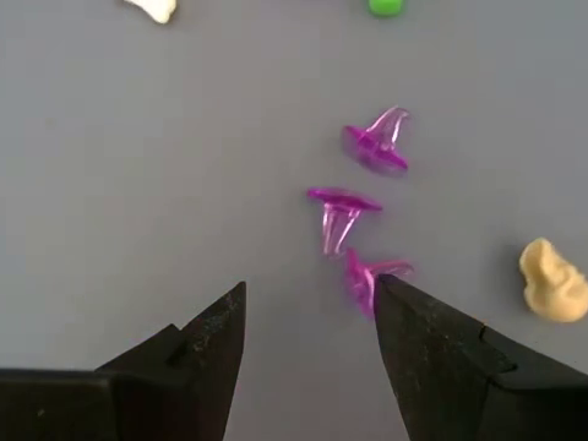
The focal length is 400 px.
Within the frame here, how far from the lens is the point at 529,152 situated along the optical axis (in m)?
0.133

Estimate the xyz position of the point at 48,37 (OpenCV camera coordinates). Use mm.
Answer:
(-87, -65, 133)

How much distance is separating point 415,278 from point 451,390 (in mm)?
62

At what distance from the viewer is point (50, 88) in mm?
132

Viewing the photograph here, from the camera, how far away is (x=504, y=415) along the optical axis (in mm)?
57

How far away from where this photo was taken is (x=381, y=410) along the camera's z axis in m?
0.128

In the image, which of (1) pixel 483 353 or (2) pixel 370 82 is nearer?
(1) pixel 483 353

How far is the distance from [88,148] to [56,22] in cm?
4.7

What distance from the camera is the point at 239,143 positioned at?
5.19 inches

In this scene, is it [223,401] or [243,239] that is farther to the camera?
[243,239]

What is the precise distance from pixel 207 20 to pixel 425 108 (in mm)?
79

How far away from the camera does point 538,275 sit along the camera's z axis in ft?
0.400

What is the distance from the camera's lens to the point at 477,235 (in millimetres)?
131

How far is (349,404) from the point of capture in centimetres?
12.8

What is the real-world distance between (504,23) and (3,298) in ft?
0.631

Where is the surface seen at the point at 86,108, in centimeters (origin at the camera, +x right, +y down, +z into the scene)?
(-7.2, -3.9, 13.2)
